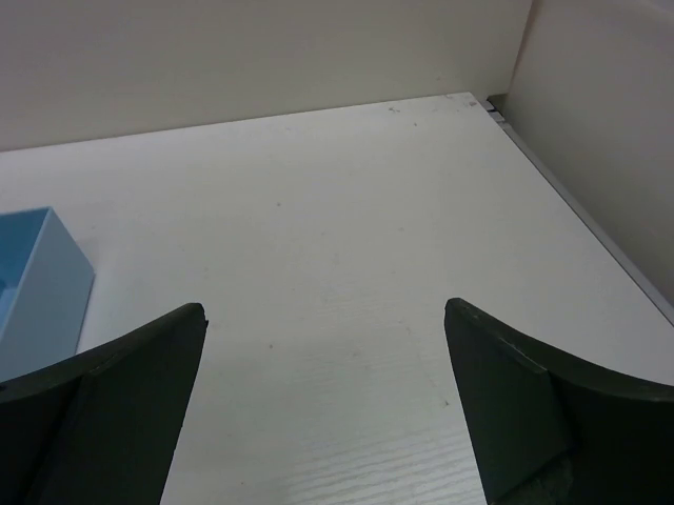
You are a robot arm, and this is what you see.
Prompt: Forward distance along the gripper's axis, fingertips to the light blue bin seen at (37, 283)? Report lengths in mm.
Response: 73 millimetres forward.

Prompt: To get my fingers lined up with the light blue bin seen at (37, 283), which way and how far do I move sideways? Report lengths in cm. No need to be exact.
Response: For the light blue bin seen at (37, 283): 18 centimetres left.

